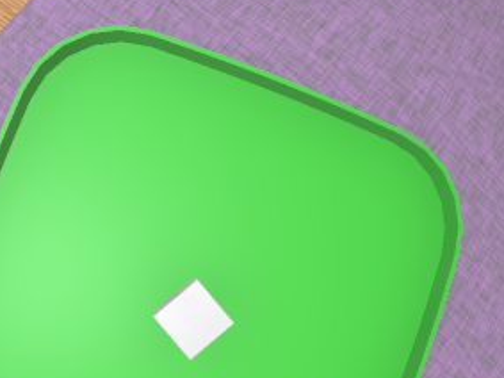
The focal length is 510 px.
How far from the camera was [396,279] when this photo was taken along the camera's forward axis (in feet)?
0.905

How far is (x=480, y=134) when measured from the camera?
0.996 feet

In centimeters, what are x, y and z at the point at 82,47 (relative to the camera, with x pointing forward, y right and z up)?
(26.1, -9.0, 7.9)

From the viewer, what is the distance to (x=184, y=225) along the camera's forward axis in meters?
0.260

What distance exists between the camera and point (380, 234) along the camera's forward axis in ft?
0.912

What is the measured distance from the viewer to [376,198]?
28.1 cm

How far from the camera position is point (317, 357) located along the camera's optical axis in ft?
0.858

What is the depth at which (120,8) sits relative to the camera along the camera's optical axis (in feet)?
0.902

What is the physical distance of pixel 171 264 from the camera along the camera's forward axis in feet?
0.838

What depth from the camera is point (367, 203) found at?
0.916ft
